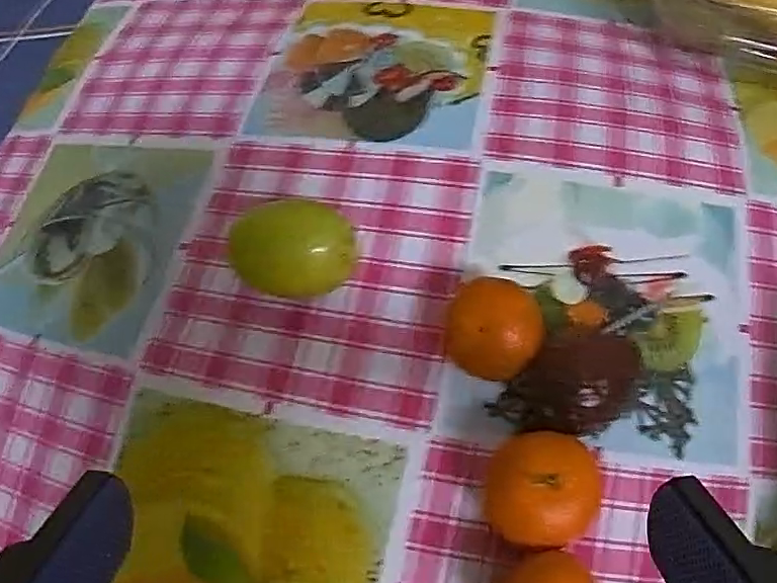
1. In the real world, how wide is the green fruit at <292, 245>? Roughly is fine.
5 cm
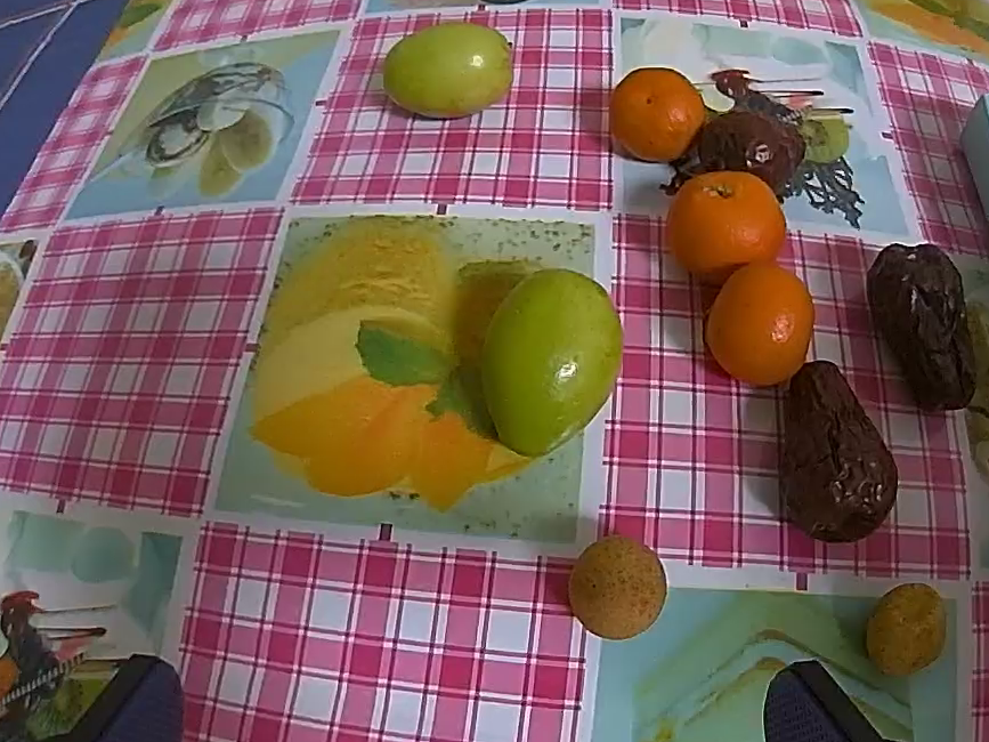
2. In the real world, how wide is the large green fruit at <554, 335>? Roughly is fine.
4 cm
